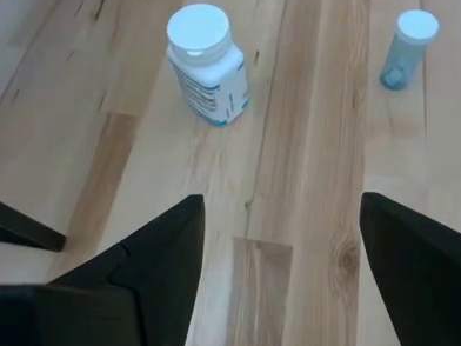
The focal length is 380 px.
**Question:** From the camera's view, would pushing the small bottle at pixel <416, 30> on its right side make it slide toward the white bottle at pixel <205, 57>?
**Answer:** yes

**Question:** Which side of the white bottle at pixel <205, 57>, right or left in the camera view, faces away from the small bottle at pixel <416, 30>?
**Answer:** left

